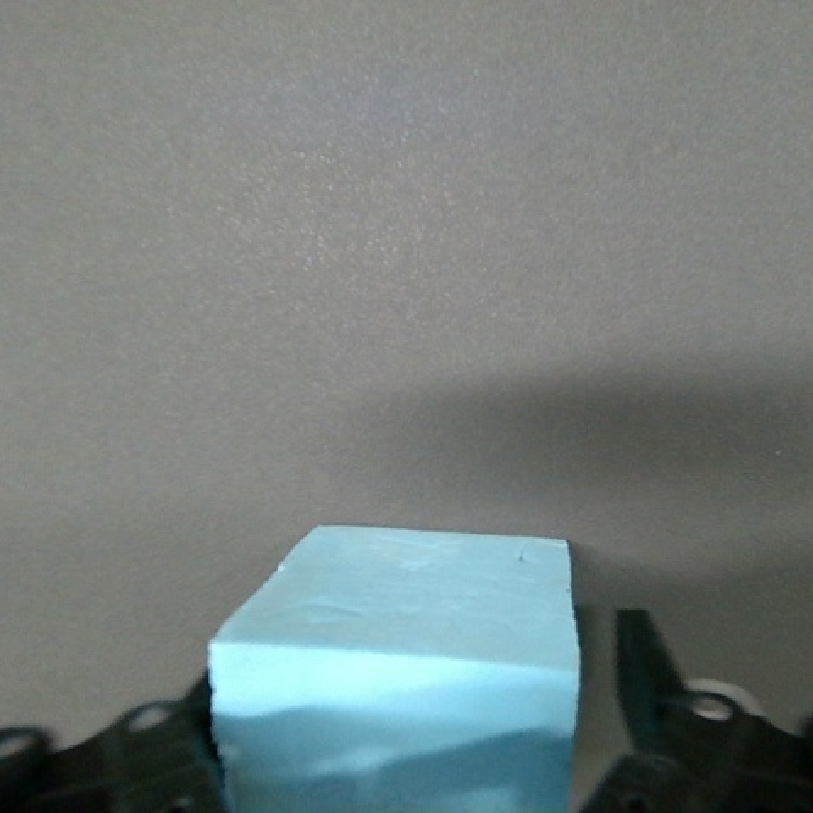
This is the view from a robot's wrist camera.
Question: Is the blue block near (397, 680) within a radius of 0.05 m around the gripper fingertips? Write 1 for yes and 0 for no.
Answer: 0

